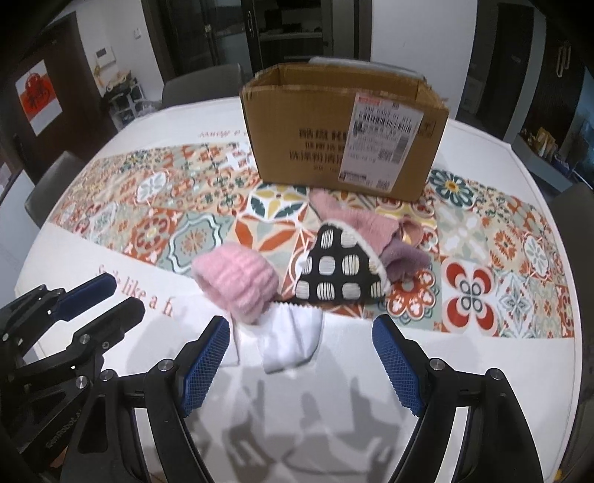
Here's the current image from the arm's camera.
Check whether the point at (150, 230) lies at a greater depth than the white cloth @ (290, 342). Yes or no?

Yes

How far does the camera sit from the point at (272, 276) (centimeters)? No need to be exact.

20 centimeters

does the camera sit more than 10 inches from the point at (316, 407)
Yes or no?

No

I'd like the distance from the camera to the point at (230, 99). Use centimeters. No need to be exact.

57 centimeters

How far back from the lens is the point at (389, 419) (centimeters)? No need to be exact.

16 centimeters

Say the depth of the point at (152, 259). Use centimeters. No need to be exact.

27 centimeters

